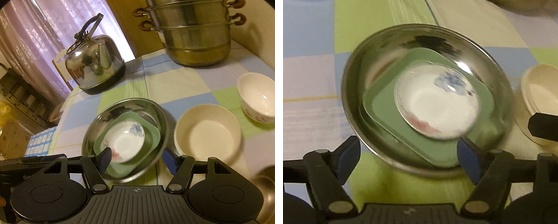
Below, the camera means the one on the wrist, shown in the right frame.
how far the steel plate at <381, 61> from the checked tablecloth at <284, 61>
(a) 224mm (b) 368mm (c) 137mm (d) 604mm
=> c
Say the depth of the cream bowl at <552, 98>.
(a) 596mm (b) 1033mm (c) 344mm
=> c
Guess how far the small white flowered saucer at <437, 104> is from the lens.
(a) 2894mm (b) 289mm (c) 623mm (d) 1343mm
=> b
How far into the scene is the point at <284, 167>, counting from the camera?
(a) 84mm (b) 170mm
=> a
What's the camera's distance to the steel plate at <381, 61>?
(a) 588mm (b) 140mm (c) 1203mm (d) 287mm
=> d
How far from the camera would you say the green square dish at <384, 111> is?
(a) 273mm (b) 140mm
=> a
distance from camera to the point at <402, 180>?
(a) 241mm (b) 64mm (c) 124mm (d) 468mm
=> a
